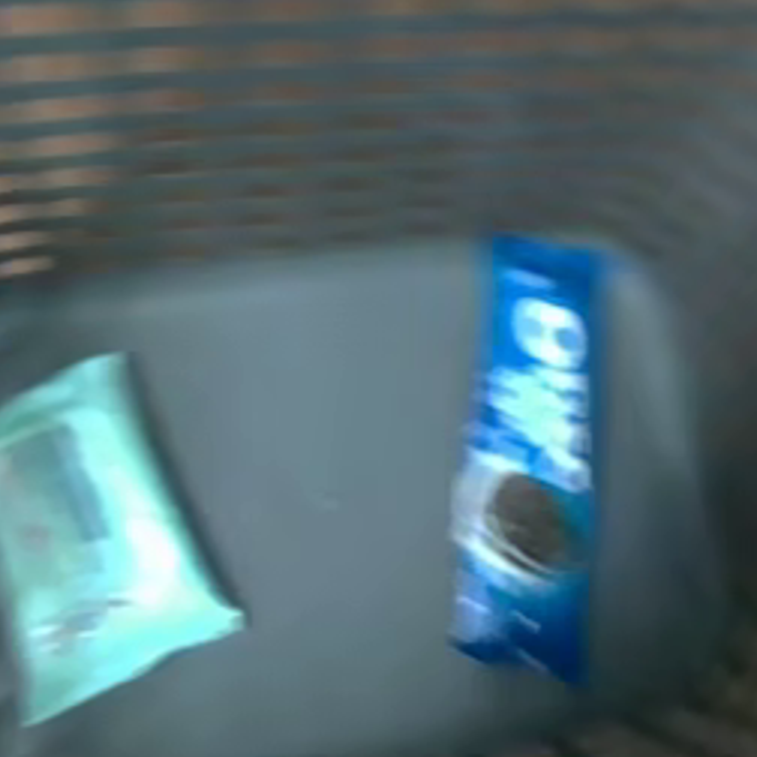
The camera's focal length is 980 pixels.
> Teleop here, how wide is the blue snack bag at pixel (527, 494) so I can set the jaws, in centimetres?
5.7 centimetres.
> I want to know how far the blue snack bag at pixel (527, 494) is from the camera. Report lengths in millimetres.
438 millimetres.
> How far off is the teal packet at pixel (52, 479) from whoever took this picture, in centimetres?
39.8 centimetres.
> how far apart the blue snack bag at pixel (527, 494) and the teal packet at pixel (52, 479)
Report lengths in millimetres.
203 millimetres.
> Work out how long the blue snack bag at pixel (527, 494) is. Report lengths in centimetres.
19.7 centimetres.
